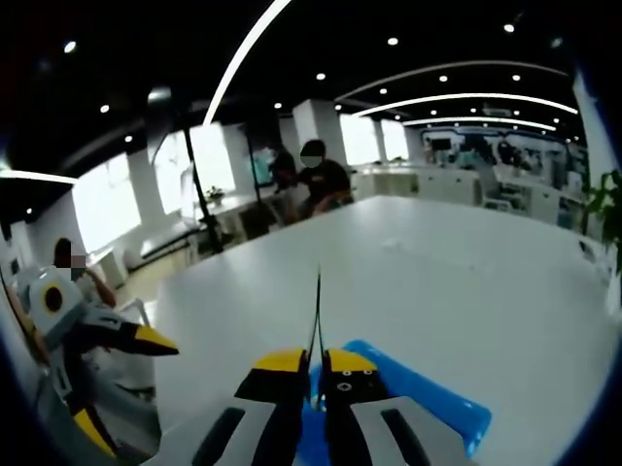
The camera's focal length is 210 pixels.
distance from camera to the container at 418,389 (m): 0.14
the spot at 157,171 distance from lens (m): 2.92
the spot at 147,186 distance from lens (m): 2.87
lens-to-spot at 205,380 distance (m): 0.22
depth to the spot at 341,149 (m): 3.73
